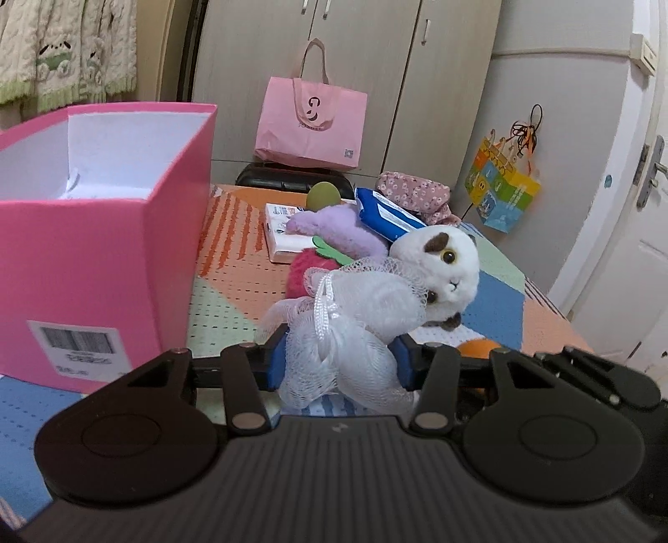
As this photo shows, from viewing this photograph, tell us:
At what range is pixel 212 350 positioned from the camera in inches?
6.67

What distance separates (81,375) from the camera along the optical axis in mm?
104

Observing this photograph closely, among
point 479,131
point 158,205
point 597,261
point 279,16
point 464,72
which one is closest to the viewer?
point 158,205

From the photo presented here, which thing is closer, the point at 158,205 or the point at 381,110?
the point at 158,205

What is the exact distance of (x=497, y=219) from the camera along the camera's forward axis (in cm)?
84.1

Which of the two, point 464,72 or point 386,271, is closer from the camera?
point 386,271

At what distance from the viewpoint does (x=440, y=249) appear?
0.668ft

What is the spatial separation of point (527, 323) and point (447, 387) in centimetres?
25.2

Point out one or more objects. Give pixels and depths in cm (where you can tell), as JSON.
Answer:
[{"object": "white mesh bath pouf", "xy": [355, 322]}, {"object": "pink box", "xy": [105, 251], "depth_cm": 7.9}]

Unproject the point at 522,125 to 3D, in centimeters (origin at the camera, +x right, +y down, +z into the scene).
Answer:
(57.6, -41.2, 78.6)

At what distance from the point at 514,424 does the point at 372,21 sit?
1126 millimetres

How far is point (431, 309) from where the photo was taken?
0.214 metres

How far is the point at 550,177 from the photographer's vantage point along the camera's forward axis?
0.720 meters

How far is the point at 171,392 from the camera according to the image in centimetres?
6.4

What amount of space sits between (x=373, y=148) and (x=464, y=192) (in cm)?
41.7

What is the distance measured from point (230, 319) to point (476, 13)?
1309 millimetres

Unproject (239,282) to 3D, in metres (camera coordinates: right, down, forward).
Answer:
(-0.075, 0.019, 0.230)

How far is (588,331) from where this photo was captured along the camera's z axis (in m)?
0.782
